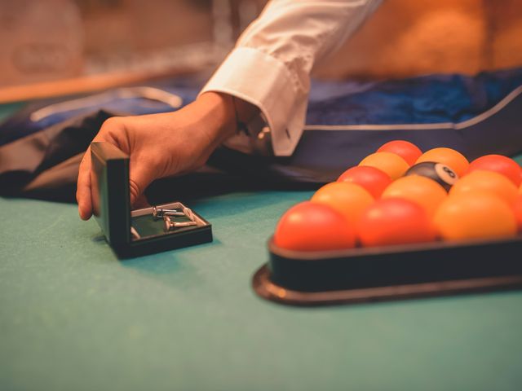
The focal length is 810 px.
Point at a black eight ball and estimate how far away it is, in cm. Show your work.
Position in the image: (435, 173)
Opposite edges: (411, 166), (457, 179)
Apparent size = sqrt((457 - 411)^2 + (179 - 166)^2) = 48 px
Real size: about 3.9 cm
Depth = focal length * real size / apparent size = 810 * 3.9 / 48 = 65.8 cm
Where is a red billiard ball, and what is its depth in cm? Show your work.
Position in the image: (314, 229)
Opposite edges: (276, 227), (355, 230)
Apparent size = sqrt((355 - 276)^2 + (230 - 227)^2) = 79 px
Real size: about 5.4 cm
Depth = focal length * real size / apparent size = 810 * 5.4 / 79 = 55.4 cm
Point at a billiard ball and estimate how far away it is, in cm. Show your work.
Position in the image: (475, 217)
Opposite edges: (434, 217), (514, 217)
Apparent size = 514 - 434 = 80 px
Real size: about 5.5 cm
Depth = focal length * real size / apparent size = 810 * 5.5 / 80 = 55.7 cm
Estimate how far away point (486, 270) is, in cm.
54.6
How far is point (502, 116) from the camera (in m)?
0.966
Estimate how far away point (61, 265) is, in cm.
64.6
